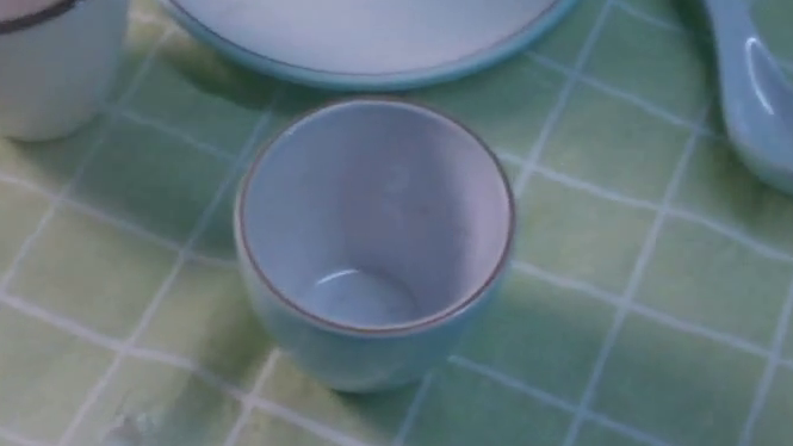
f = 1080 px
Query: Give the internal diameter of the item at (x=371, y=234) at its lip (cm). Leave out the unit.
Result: 6.7
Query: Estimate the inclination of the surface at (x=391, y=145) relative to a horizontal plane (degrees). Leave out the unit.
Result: 82
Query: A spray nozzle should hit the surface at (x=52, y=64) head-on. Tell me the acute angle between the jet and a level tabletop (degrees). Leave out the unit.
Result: 10
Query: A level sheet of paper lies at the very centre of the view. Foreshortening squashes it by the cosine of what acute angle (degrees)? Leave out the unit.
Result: 31
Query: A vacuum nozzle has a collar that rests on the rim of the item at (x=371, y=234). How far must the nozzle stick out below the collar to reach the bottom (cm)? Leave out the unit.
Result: 7.5
